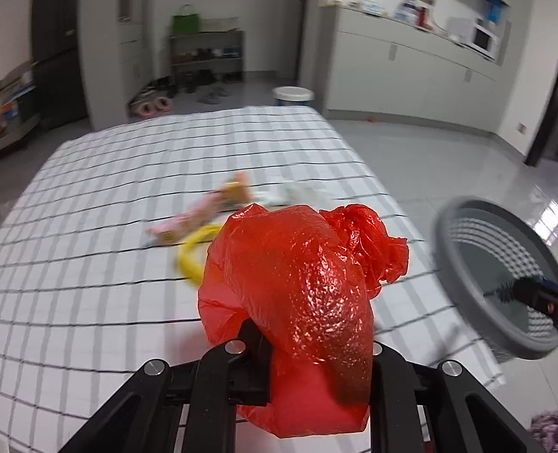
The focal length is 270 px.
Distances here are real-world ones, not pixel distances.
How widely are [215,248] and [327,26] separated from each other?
1.852 meters

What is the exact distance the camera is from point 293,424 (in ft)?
0.221

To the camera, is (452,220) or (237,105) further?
(237,105)

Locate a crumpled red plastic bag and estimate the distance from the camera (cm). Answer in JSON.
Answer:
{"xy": [303, 287], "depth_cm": 7.7}

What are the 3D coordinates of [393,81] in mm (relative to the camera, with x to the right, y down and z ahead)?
(794, -1048, 1558)

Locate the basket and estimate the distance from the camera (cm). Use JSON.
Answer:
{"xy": [496, 269], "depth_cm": 35.8}

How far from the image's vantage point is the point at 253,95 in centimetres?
215.0

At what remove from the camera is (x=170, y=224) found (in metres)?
0.266

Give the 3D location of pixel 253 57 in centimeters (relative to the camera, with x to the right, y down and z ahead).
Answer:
(-33.7, -193.0, 257.7)

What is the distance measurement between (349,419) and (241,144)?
17.67 inches

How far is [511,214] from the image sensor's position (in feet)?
1.033

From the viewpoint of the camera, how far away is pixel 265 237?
3.74 inches

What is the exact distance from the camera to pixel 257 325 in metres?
0.086

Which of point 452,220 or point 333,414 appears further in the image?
point 452,220

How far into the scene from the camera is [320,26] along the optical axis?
145.5 cm

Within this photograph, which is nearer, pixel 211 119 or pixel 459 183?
pixel 211 119

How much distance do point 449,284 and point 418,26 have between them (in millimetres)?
2015

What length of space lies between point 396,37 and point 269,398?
6.448ft

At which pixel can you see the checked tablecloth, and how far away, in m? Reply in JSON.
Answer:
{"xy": [109, 223], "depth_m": 0.299}

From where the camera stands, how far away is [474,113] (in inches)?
71.91

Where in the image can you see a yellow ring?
[195, 253]
